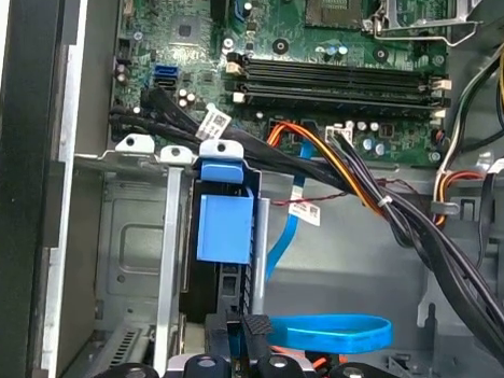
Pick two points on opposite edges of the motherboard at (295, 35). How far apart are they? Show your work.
True span ≈ 22.4 cm
Opposite edges: (119, 34), (422, 36)
Apparent span = √((422 − 119)² + (36 − 34)²) = 303 px
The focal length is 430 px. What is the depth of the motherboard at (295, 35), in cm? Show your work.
Depth = focal length × true span / apparent span = 430 × 22.4 / 303 = 31.8 cm
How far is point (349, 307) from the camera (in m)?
0.325
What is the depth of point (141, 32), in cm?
31.3
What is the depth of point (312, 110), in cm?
30.6
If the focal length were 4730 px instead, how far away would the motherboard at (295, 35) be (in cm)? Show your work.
Depth = focal length × true span / apparent span = 4730 × 22.4 / 303 = 349.7 cm
